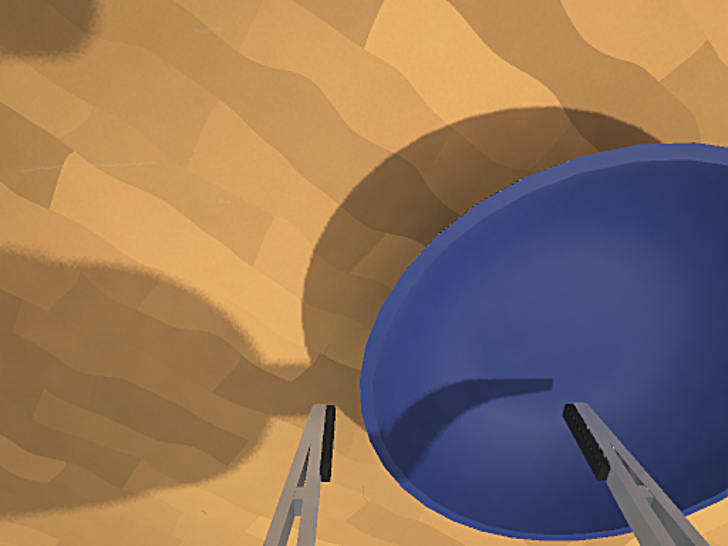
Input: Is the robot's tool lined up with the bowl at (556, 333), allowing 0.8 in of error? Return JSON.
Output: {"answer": false}
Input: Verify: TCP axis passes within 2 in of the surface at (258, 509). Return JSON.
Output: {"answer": false}
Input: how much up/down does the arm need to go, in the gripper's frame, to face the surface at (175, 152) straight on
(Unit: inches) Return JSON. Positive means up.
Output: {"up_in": 3}
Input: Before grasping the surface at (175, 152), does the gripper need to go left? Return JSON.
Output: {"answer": true}
